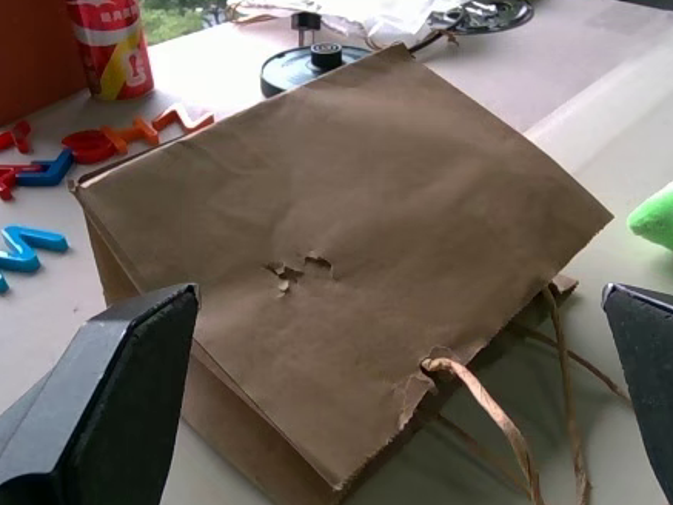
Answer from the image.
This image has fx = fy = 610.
How far off is the spot at [171, 367] from whoever took this picture, in mm? Use a full sentence.
The estimated depth of the spot at [171, 367] from the camera is 88 mm.

Which is at a greater distance from the camera, the spot at [516, 305] or the spot at [134, 280]? Use a full sentence.
Checking the spot at [516, 305] against the spot at [134, 280], the farther from the camera turns out to be the spot at [516, 305].

What's the range from the camera to the spot at [547, 56], in mm? Use a full sentence.
The depth of the spot at [547, 56] is 556 mm.

How far back from the lens is the spot at [508, 313], in mm? Use a full sentence.
From the viewpoint of this photo, the spot at [508, 313] is 242 mm away.

how far the spot at [341, 390] from the spot at [508, 313]
In mm, please. Use a full sentence.
The distance separating the spot at [341, 390] and the spot at [508, 313] is roughly 81 mm.

Depth to the spot at [119, 282], please. In mm, please. Use a full sentence.
The spot at [119, 282] is at a depth of 219 mm.

Depth reading at the spot at [341, 390], in mm? Use a full sentence.
The spot at [341, 390] lies at roughly 202 mm from the camera.

What's the spatial distance between the spot at [134, 280] and the spot at [119, 282], in mm? Use a full sentence.
The distance separating the spot at [134, 280] and the spot at [119, 282] is roughly 20 mm.

